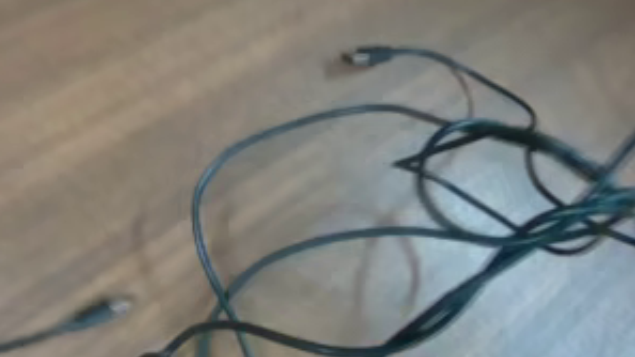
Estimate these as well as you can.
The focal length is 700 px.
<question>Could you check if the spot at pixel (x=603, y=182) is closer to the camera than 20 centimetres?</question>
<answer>no</answer>
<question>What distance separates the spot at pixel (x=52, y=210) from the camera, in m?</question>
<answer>0.33 metres</answer>
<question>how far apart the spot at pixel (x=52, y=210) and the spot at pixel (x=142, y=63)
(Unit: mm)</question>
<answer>93 millimetres</answer>
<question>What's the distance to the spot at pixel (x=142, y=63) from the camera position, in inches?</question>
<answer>14 inches</answer>
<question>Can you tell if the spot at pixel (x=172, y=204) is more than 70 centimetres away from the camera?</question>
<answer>no</answer>
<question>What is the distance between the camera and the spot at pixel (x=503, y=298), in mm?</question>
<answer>397 millimetres</answer>
